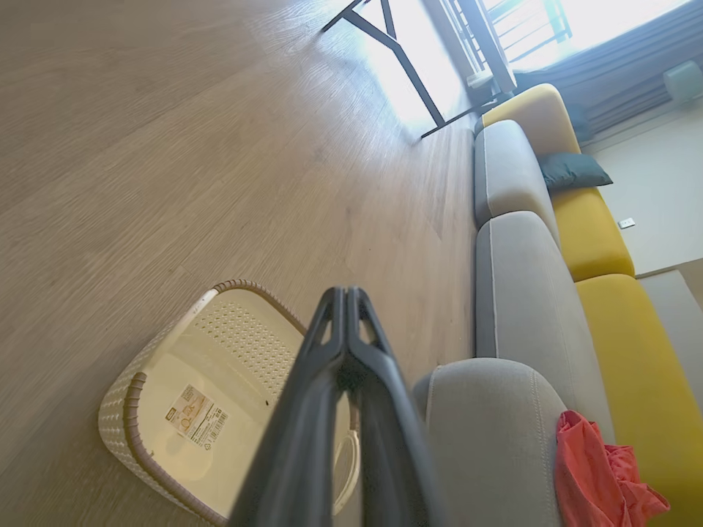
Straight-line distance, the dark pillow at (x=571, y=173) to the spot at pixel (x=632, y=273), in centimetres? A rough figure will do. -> 85 centimetres
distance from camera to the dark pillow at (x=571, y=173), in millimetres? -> 2443 millimetres
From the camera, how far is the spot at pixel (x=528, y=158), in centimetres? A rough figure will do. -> 218 centimetres
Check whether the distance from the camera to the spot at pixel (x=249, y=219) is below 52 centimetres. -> no
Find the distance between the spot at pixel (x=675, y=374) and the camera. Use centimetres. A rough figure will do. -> 141 centimetres
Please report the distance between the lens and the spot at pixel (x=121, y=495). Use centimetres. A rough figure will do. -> 41 centimetres
